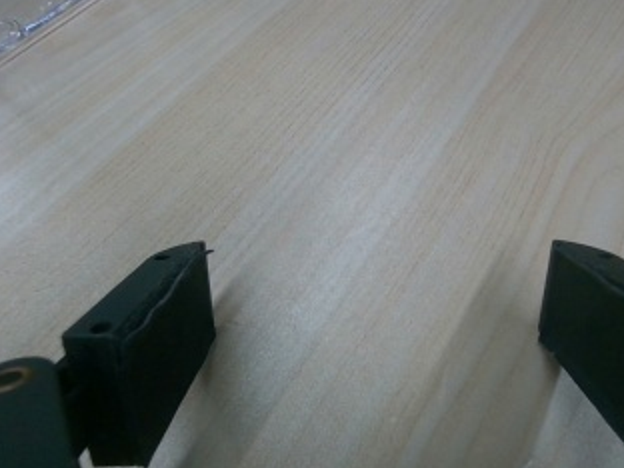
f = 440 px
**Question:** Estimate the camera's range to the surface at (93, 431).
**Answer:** 65 millimeters

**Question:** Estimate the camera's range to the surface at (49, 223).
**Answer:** 126 millimeters

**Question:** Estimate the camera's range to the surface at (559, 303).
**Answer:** 80 millimeters

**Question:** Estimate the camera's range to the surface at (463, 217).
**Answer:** 120 millimeters

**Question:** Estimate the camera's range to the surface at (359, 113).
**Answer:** 141 millimeters

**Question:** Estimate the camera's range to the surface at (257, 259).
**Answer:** 117 millimeters

